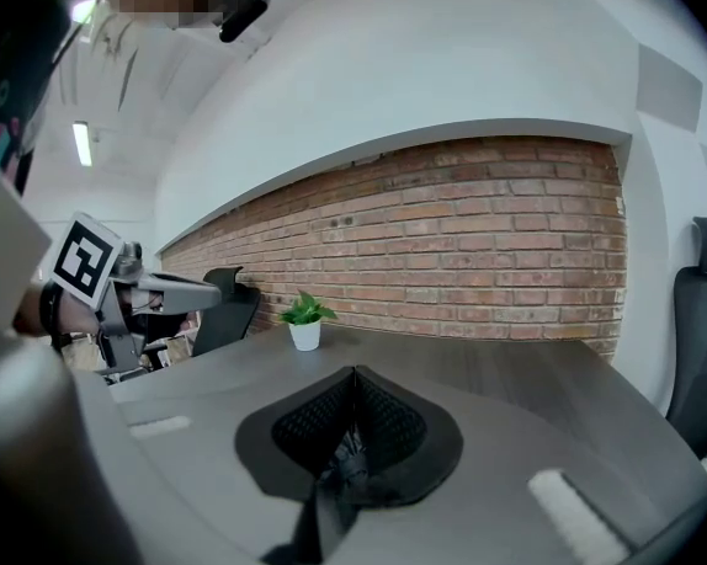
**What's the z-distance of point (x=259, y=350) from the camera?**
578 millimetres

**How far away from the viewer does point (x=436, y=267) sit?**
585 millimetres

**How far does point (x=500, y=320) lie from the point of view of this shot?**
503 millimetres

